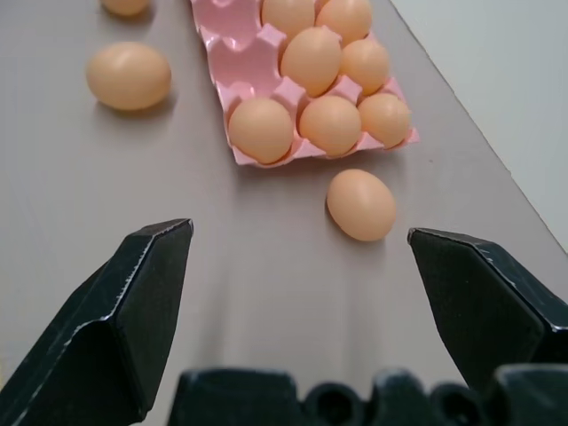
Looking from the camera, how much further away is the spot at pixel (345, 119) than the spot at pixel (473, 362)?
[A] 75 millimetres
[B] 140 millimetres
[B]
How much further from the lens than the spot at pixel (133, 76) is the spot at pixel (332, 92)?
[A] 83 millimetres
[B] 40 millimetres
[B]
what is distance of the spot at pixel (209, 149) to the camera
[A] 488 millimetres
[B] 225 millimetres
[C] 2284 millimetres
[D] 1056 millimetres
[B]
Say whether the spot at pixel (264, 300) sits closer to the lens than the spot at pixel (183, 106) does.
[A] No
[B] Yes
[B]
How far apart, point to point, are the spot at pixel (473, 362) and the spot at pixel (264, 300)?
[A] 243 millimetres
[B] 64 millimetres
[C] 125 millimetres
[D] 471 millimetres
[C]
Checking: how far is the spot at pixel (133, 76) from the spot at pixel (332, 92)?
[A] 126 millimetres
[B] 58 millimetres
[A]
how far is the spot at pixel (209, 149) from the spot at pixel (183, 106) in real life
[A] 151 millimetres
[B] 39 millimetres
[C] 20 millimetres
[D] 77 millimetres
[B]
